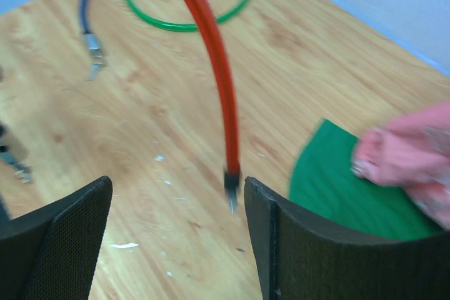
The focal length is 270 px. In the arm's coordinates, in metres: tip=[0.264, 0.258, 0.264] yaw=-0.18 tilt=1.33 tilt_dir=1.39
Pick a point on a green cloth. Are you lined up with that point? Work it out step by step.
Green cloth: pixel (374, 209)
Where the gripper would land if lowered straight down: (185, 242)
Gap right in the picture ≈ 0.263 m
Gap up in the picture ≈ 0.044 m
Picture right, in the arm's axes = (cos(yaw), sin(yaw)) = (cos(-0.18), sin(-0.18)) = (0.984, -0.179)
Picture up, in the arm's axes = (-sin(yaw), cos(yaw)) = (0.179, 0.984)
Move = gap right · picture right + gap up · picture up = 0.263 · (0.984, -0.179) + 0.044 · (0.179, 0.984) = (0.267, -0.004) m
Goal = tip + move = (0.264, 0.258) + (0.267, -0.004) = (0.531, 0.254) m
Length of the move = √(0.267² + (-0.004)²) = 0.267 m
Lined up (within 0.02 m)? 0.267 ≥ 0.02, so no
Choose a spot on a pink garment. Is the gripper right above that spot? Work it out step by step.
Pink garment: pixel (405, 151)
Where the gripper would land if lowered straight down: (185, 242)
Gap right in the picture ≈ 0.248 m
Gap up in the picture ≈ 0.083 m
Picture right, in the arm's axes = (cos(yaw), sin(yaw)) = (cos(-0.18), sin(-0.18)) = (0.984, -0.179)
Picture up, in the arm's axes = (-sin(yaw), cos(yaw)) = (0.179, 0.984)
Move = gap right · picture right + gap up · picture up = 0.248 · (0.984, -0.179) + 0.083 · (0.179, 0.984) = (0.259, 0.037) m
Goal = tip + move = (0.264, 0.258) + (0.259, 0.037) = (0.523, 0.295) m
Length of the move = √(0.259² + 0.037²) = 0.262 m
Lined up (within 0.02 m)? 0.262 ≥ 0.02, so no
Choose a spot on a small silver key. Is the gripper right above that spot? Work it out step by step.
Small silver key: pixel (96, 65)
Where the gripper would land if lowered straight down: (185, 242)
Gap right in the picture ≈ -0.170 m
Gap up in the picture ≈ 0.313 m
Picture right, in the arm's axes = (cos(yaw), sin(yaw)) = (cos(-0.18), sin(-0.18)) = (0.984, -0.179)
Picture up, in the arm's axes = (-sin(yaw), cos(yaw)) = (0.179, 0.984)
Move = gap right · picture right + gap up · picture up = -0.170 · (0.984, -0.179) + 0.313 · (0.179, 0.984) = (-0.111, 0.338) m
Goal = tip + move = (0.264, 0.258) + (-0.111, 0.338) = (0.153, 0.596) m
Length of the move = √((-0.111)² + 0.338²) = 0.356 m
Lined up (within 0.02 m)? 0.356 ≥ 0.02, so no
